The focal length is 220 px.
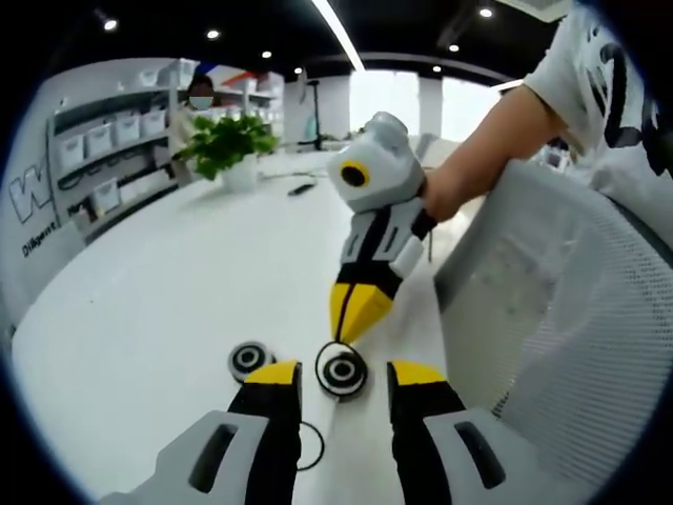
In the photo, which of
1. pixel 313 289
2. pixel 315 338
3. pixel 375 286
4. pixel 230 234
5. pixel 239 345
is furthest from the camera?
pixel 230 234

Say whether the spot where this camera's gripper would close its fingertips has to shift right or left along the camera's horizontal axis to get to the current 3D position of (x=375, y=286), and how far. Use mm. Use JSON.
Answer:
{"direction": "right", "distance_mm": 21}

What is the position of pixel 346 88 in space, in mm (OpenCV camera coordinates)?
(99, -3793, 3949)

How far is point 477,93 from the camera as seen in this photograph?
325.7cm

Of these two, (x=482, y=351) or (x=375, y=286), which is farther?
(x=482, y=351)

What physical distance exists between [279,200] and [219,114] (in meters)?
2.919

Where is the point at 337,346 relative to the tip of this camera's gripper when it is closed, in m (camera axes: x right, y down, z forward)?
(-0.008, 0.026, 0.088)

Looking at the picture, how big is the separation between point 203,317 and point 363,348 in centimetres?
19.3

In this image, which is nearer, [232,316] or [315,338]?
[315,338]

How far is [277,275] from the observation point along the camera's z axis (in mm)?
303

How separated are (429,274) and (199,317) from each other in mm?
311

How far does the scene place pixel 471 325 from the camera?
0.713ft

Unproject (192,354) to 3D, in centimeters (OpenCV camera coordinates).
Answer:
(-15.9, 10.1, 18.4)

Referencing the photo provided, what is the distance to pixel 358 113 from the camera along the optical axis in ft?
13.682

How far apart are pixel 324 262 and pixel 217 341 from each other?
0.608ft

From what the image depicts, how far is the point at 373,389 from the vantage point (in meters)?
0.164

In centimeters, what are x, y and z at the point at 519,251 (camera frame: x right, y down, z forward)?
(18.7, -0.7, 18.1)

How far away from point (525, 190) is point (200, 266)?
18.57 inches

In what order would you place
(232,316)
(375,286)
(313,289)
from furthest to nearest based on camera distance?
(313,289), (232,316), (375,286)

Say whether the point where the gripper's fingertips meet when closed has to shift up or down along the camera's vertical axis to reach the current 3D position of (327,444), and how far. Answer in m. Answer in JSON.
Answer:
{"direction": "down", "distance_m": 0.078}

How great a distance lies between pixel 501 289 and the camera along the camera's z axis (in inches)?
7.75

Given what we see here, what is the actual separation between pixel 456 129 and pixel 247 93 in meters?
4.237

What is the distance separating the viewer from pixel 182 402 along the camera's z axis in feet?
0.441

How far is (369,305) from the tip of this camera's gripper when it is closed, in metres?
0.053

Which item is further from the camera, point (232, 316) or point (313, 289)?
point (313, 289)

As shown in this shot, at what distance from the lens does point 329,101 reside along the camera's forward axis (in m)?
4.140

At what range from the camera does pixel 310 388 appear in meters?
0.166
